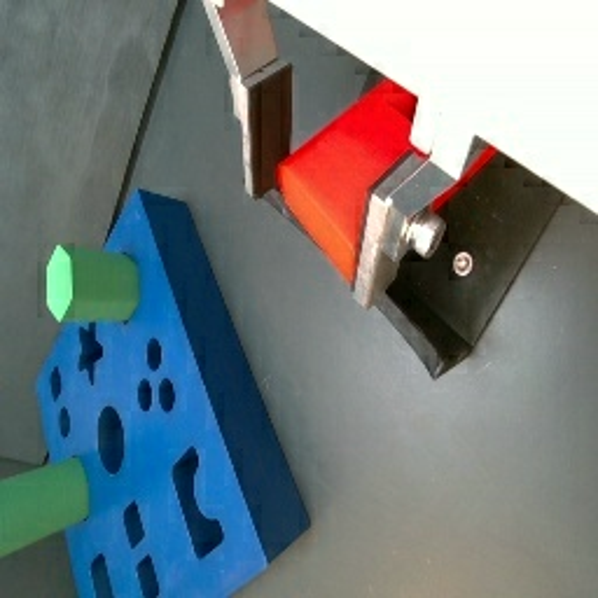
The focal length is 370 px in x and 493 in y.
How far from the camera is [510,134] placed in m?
0.063

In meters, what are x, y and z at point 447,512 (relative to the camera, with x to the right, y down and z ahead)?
(0.087, 0.089, 0.204)

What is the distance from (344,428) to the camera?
9.45 inches

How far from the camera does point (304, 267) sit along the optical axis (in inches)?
10.19

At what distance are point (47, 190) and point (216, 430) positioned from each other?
27.9cm

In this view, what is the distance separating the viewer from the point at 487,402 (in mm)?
193

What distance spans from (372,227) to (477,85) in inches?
2.26

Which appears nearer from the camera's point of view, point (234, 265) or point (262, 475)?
point (262, 475)

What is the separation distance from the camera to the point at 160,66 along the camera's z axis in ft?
1.144

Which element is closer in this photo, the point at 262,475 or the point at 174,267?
the point at 262,475

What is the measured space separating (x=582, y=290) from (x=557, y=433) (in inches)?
2.08

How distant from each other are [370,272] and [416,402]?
10.8 cm

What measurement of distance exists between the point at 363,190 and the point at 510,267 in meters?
0.086

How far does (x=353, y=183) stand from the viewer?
15.9cm

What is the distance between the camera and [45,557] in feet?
1.368

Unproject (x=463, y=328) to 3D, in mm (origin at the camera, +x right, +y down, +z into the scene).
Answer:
(91, 11, 193)

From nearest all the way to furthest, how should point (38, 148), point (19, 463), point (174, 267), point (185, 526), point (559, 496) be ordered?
point (559, 496), point (185, 526), point (174, 267), point (38, 148), point (19, 463)

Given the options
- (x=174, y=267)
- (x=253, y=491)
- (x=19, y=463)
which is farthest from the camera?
(x=19, y=463)

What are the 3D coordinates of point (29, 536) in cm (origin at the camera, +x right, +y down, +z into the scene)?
(-20.8, 14.0, 28.7)

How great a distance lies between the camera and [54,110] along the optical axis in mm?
343

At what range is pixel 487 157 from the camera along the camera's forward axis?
0.548 ft

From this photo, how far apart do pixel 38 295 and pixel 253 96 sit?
37.2 cm

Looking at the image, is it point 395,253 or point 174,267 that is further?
point 174,267
